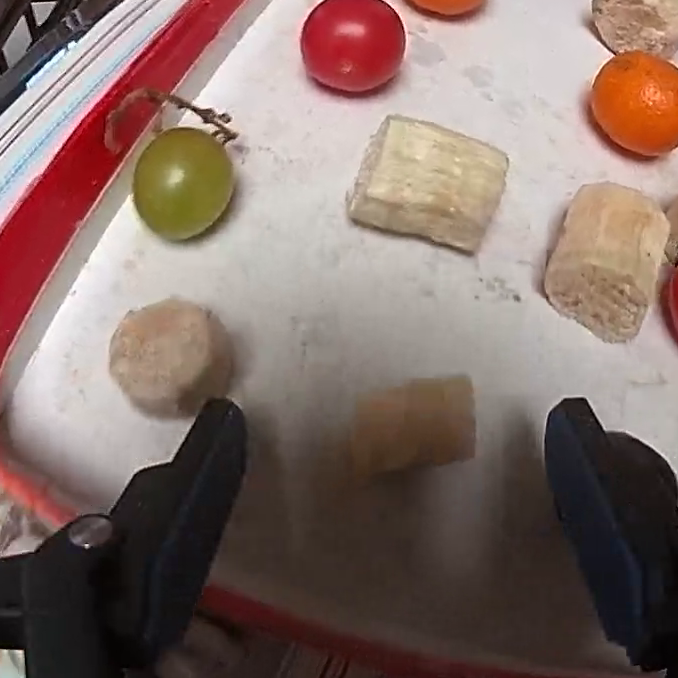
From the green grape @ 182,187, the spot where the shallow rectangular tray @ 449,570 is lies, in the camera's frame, 6.1 centimeters to the right, 8.4 centimeters down and 1.6 centimeters back.
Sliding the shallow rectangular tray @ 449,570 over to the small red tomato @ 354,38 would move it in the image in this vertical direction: up.
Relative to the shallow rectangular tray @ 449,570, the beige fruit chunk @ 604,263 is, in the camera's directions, 3.8 centimeters to the right, 6.6 centimeters up and 2.0 centimeters forward.
